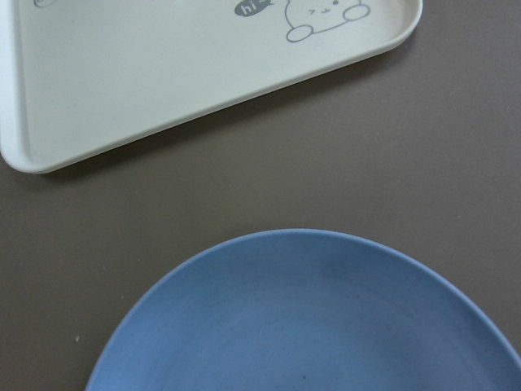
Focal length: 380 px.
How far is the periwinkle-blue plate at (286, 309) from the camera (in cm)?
19.2
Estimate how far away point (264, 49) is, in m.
0.268
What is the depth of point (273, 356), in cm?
20.8
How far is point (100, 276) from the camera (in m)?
0.242
